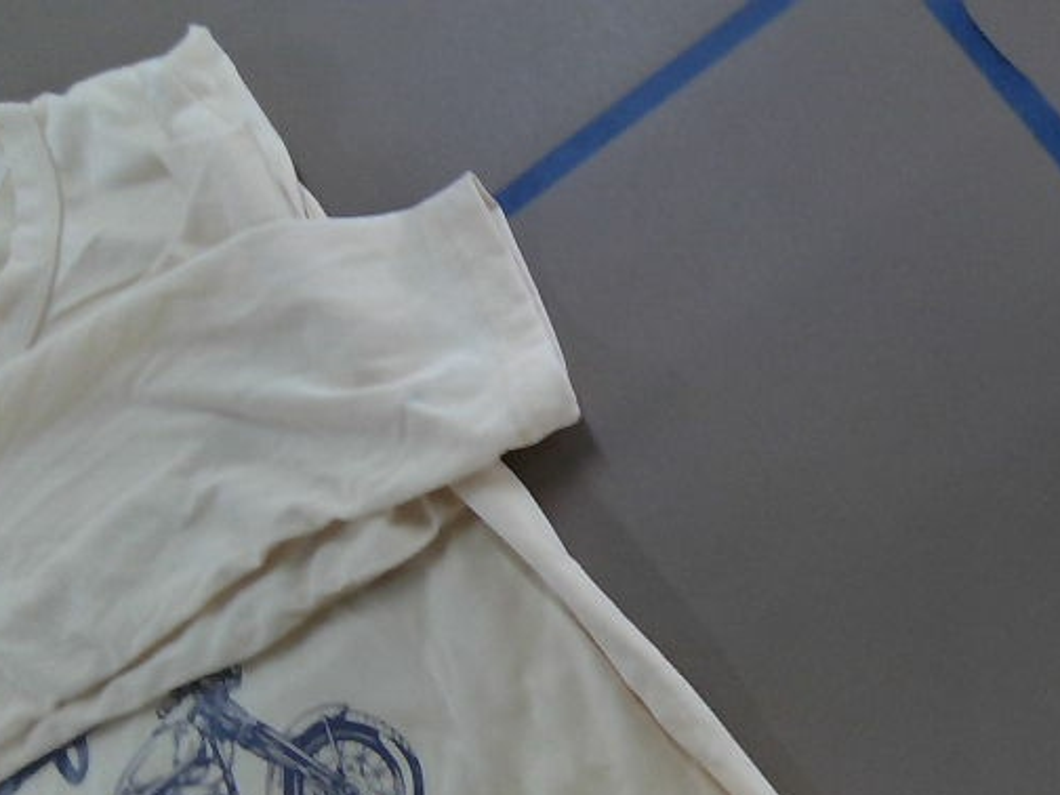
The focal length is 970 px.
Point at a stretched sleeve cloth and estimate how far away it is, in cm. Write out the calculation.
Pixel: (318, 373)
Edge pixels: (126, 290), (295, 619)
Apparent size = √((295 - 126)² + (619 - 290)²) = 370 px
True size ≈ 13.1 cm
Depth = focal length × true size / apparent size = 970 × 13.1 / 370 = 34.3 cm
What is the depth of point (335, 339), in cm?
31.8
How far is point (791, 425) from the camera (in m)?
0.308
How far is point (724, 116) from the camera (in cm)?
32.2
